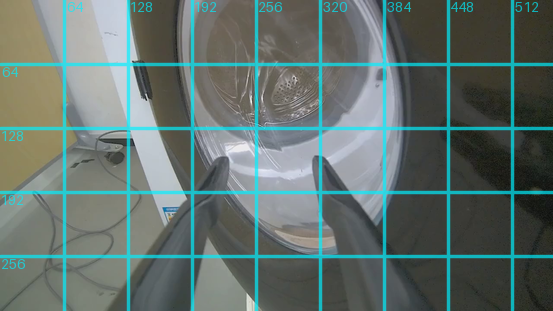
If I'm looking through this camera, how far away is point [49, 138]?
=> The depth is 78 cm.
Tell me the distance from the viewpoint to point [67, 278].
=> 52 cm.
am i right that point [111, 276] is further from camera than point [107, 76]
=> No.
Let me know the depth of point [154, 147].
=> Approximately 44 cm.
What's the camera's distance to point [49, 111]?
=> The depth is 77 cm.
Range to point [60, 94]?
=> That's 81 cm.
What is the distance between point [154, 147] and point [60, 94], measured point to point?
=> They're about 75 cm apart.
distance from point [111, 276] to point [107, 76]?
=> Estimated: 75 cm.
